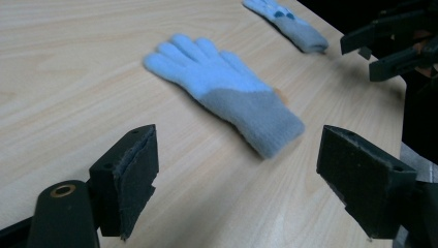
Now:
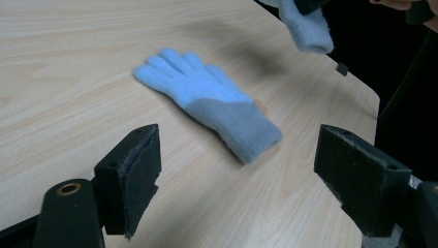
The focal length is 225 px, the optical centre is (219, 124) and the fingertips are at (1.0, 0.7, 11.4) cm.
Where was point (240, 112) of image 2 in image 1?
[258, 102]
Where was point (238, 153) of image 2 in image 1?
[257, 148]
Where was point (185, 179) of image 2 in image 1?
[201, 177]
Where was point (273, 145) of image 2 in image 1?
[295, 138]
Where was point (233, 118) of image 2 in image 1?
[252, 109]
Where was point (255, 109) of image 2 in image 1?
[274, 98]
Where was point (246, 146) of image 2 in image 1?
[266, 140]
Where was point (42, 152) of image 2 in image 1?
[50, 151]
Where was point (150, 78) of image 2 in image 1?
[161, 67]
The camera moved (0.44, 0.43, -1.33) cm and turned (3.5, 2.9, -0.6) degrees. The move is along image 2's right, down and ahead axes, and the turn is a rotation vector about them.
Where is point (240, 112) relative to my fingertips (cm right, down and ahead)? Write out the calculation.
Same point in image 1: (258, 102)
Lens distortion: small
Without the rotation = (258, 102) rotated by (-3.5, -2.9, 0.6) degrees = (246, 116)
Parallax in x = 246 − 240 = 6 px, too small to triangulate
Estimated depth ≈ 18.8 cm
Right of the camera = (x − centre x) × depth / focal length = (240 − 219) × 18.8 / 225 = 1.8 cm
Down from the camera = (y − centre y) × depth / focal length = (112 − 124) × 18.8 / 225 = -1.0 cm
From the fingertips = (right, down, depth) − fingertips = (1.8, -1.0, 18.8) − (1.0, 0.7, 11.4) = (0.8, -1.7, 7.4) cm
Would closing now pinch that exact spot? no
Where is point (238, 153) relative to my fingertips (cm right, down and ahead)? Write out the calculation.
Same point in image 1: (257, 148)
Lens distortion: small
Without the rotation = (257, 148) rotated by (-3.5, -2.9, 0.6) degrees = (245, 162)
Parallax in y = 162 − 153 = 9 px, too small to triangulate
Estimated depth ≈ 16.2 cm
Right of the camera = (x − centre x) × depth / focal length = (238 − 219) × 16.2 / 225 = 1.4 cm
Down from the camera = (y − centre y) × depth / focal length = (153 − 124) × 16.2 / 225 = 2.1 cm
From the fingertips = (right, down, depth) − fingertips = (1.4, 2.1, 16.2) − (1.0, 0.7, 11.4) = (0.4, 1.4, 4.8) cm
Would closing now pinch that exact spot? no
